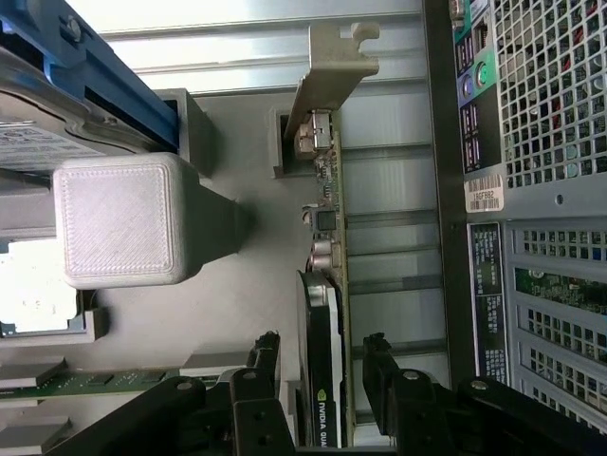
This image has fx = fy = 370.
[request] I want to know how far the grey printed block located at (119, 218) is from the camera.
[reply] About 0.078 m.
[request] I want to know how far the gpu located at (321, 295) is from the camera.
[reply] About 0.143 m.
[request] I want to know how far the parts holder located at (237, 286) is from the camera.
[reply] About 0.220 m.
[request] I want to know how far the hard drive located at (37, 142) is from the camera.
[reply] About 0.137 m.
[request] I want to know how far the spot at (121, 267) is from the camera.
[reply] About 0.078 m.
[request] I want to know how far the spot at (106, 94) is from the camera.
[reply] About 0.114 m.
